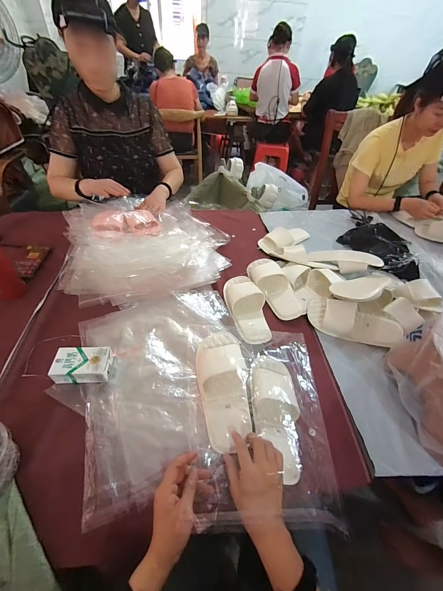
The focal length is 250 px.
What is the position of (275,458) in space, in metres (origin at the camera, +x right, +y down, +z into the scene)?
(0.087, 0.261, 0.408)

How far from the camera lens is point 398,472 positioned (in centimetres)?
46.9

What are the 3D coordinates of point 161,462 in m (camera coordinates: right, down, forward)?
(-0.105, 0.292, 0.447)

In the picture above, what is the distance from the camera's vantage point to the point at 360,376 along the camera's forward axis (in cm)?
58.9

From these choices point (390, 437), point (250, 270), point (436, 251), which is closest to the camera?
point (390, 437)

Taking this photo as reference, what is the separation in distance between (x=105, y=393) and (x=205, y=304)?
1.003 ft

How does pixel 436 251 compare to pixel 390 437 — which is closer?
pixel 390 437

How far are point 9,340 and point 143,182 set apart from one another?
749 mm

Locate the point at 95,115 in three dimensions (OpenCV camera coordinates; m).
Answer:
(-0.438, -0.625, 0.883)

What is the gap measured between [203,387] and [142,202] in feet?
2.41

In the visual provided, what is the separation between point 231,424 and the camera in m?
0.47

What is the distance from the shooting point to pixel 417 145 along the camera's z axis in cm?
105.1

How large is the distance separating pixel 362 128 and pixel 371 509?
163.5cm

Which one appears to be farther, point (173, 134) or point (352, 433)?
point (173, 134)

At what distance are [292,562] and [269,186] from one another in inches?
46.85

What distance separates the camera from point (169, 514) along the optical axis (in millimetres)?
358

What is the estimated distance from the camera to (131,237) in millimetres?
750

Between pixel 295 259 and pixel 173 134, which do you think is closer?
pixel 295 259

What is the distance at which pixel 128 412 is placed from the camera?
48.9 centimetres

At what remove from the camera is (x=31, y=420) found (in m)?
0.49

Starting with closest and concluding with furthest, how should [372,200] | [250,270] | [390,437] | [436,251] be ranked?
[390,437], [250,270], [436,251], [372,200]

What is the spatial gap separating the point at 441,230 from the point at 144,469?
3.867 feet

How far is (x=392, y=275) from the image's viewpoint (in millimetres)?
780
